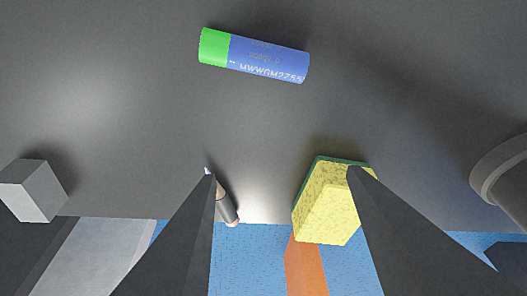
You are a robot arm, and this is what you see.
lateral offset of the block at (31, 190) from the gripper fingers?
Options: 8 in to the right | 8 in to the left
8 in to the left
From fingertips to the sponge at (326, 203), what's the distance?
Options: 3 in | 5 in
5 in
Is the marker left or right of the robot hand?
Options: right | left
left
